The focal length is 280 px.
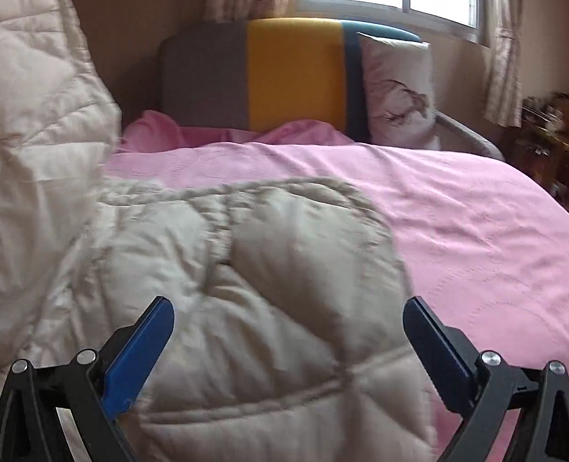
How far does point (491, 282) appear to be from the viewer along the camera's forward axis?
0.803 feet

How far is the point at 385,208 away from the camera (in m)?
0.37

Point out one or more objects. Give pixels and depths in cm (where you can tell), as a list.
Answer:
- cluttered wooden cabinet [566, 137]
- deer-print pillow [395, 91]: 91.3 cm
- pink bed [467, 213]: 34.7 cm

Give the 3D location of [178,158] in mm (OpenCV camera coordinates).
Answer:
(-211, -143, 515)

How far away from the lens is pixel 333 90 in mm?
1008

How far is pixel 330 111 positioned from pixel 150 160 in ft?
2.53

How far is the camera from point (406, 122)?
951 millimetres

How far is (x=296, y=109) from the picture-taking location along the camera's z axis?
103.3 centimetres

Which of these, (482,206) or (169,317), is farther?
(482,206)

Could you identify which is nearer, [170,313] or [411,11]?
[170,313]

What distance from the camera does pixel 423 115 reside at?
0.95 meters

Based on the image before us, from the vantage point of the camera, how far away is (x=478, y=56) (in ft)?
3.79

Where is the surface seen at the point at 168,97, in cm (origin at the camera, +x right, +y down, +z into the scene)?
(-48.8, -55.6, 101.0)

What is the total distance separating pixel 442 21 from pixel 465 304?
1.73m

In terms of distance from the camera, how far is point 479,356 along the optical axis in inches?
2.51

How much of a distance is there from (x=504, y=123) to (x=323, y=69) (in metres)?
1.17

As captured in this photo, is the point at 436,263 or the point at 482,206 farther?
the point at 482,206

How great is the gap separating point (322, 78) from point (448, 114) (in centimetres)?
91.2
